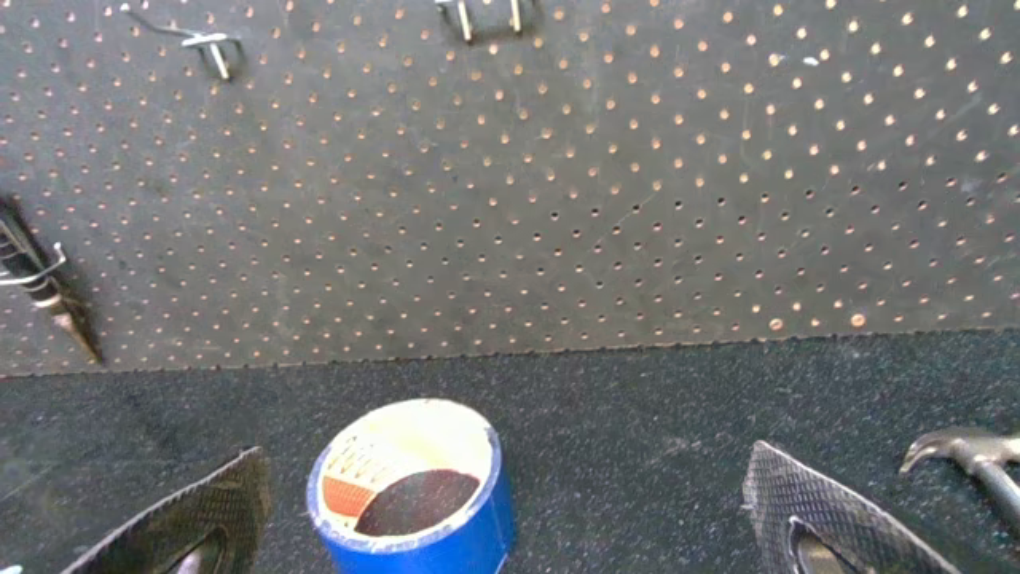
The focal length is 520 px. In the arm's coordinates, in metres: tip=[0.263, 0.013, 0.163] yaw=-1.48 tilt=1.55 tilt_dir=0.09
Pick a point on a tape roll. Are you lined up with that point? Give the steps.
Tape roll: pixel (413, 541)
Going straight down, the gripper lands: below the image
Gap right in the image ≈ -0.052 m
Gap up in the image ≈ 0.058 m
Image right, in the arm's axes = (cos(yaw), sin(yaw)) = (cos(-1.48), sin(-1.48)) = (0.091, -0.996)
Image up, in the arm's axes = (-sin(yaw), cos(yaw)) = (0.996, 0.091)
Move = gap right × image right + gap up × image up = -0.052 × (0.091, -0.996) + 0.058 × (0.996, 0.091) = (0.053, 0.057) m
New position = tip + move = (0.263, 0.013) + (0.053, 0.057) = (0.316, 0.070) m
Distance to move = √(0.053² + 0.057²) = 0.078 m
Lined up (within 0.02 m)? 0.078 ≥ 0.02, so no
